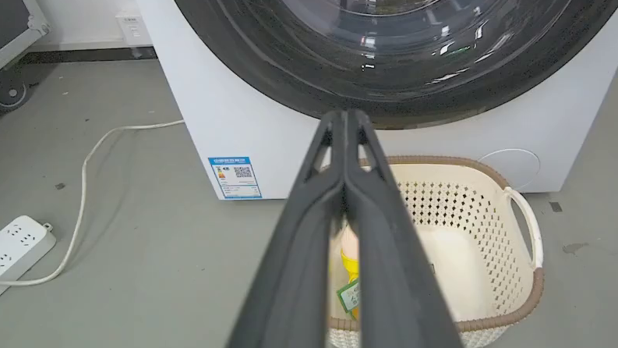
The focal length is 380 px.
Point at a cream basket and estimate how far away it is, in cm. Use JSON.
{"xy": [460, 197], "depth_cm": 59.6}
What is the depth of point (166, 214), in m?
0.699
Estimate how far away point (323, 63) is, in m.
0.459
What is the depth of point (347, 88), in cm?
46.7
